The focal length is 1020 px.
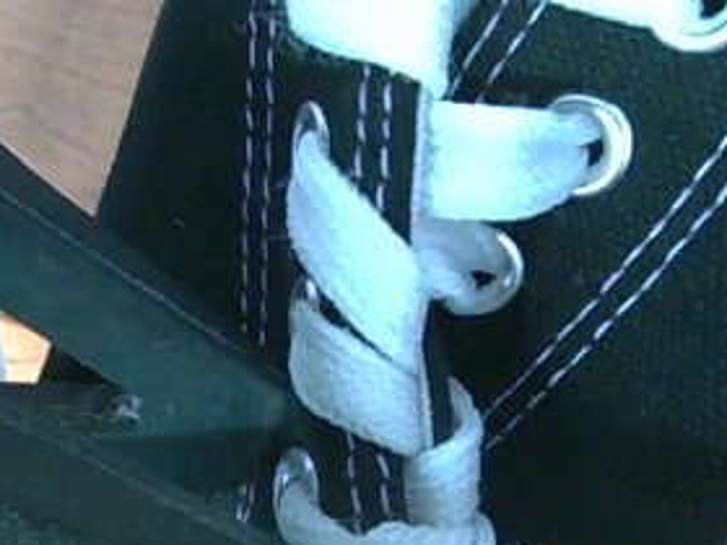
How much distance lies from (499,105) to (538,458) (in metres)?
0.033

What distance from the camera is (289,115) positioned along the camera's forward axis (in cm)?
10.0

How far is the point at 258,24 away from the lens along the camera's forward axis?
0.105 metres

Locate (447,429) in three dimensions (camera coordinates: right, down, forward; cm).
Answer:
(0.7, 1.4, 8.9)

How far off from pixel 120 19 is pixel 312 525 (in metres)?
0.100

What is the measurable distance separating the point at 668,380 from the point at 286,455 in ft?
0.120

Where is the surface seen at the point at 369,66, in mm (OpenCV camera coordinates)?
(1, -17, 87)

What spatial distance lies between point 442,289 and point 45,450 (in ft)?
0.126

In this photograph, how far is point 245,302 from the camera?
0.348ft

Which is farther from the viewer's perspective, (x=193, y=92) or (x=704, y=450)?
(x=193, y=92)

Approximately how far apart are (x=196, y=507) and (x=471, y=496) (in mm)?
24

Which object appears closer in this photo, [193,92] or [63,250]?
[63,250]

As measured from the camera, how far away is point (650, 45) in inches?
3.41

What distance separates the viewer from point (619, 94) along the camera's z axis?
3.50 inches

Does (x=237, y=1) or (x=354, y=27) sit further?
(x=237, y=1)

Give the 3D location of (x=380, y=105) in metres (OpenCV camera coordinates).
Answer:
(0.001, -0.014, 0.087)

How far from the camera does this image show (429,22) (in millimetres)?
85

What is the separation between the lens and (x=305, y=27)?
0.091 meters

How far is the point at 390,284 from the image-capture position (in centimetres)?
8.7

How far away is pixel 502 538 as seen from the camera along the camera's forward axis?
0.096m

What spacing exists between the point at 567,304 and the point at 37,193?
0.050 m
